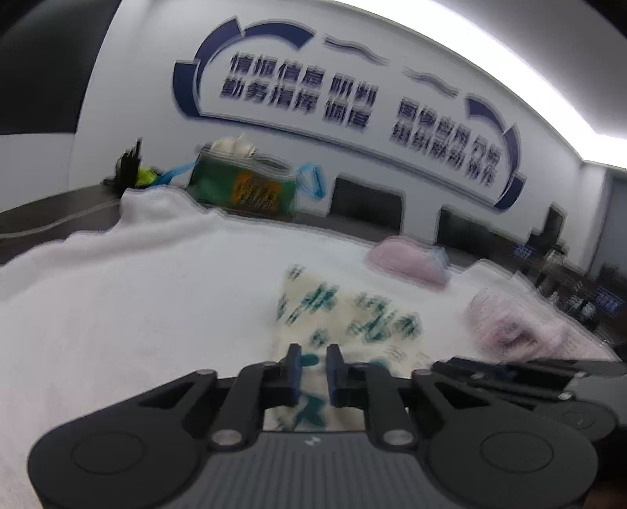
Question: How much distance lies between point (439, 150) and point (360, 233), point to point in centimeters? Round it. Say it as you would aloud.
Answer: two hundred forty-one centimetres

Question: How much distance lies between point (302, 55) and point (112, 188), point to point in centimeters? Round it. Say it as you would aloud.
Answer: two hundred thirty-nine centimetres

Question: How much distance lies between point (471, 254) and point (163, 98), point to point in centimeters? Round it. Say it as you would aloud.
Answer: two hundred ninety-five centimetres

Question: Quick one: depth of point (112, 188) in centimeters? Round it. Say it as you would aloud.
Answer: sixty-eight centimetres

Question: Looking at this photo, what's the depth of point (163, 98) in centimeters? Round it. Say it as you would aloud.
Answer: two hundred nine centimetres

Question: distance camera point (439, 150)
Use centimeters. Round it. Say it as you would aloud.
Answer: two hundred sixty-three centimetres

